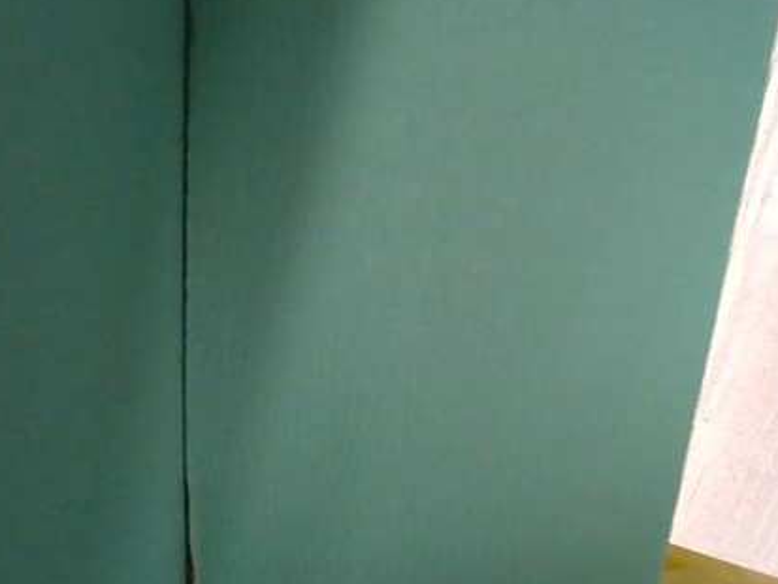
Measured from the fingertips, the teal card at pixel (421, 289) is 47 mm away.
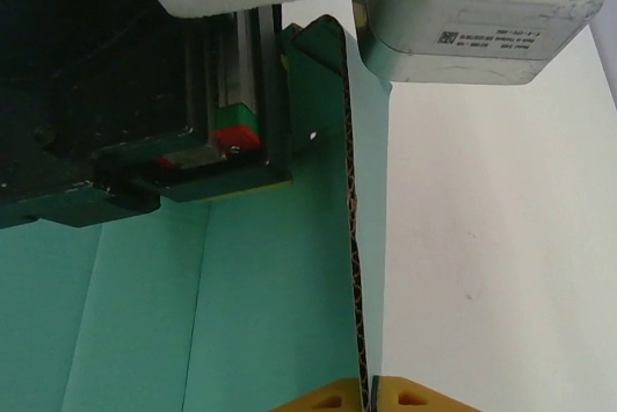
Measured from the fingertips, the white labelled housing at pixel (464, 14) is 74 mm away.
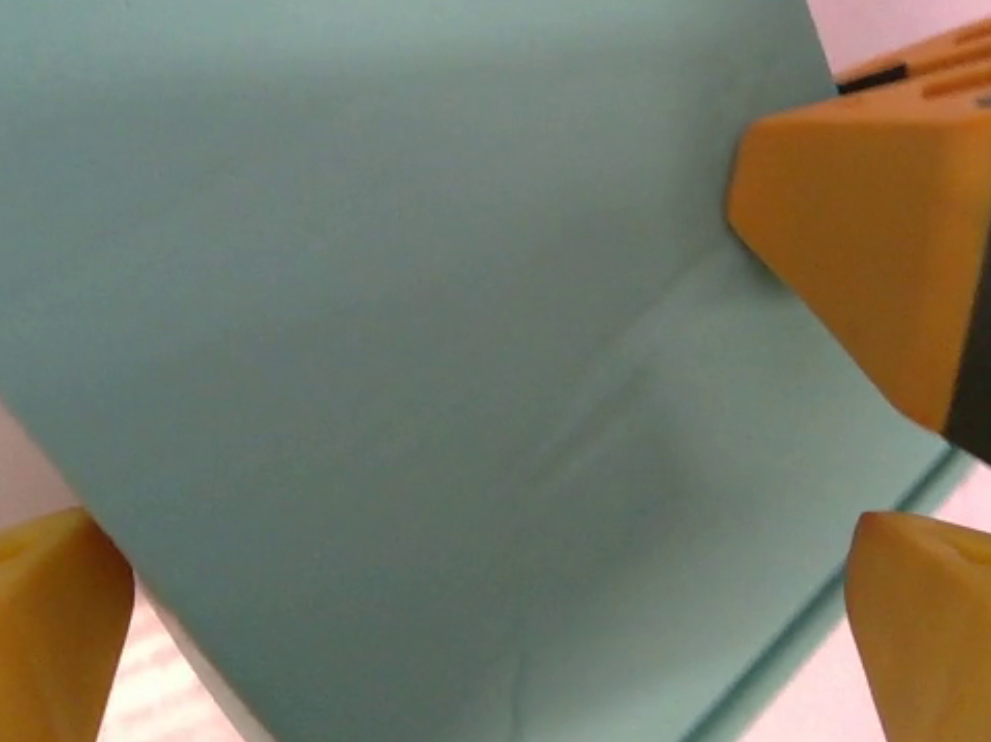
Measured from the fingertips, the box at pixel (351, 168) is 47 mm away.
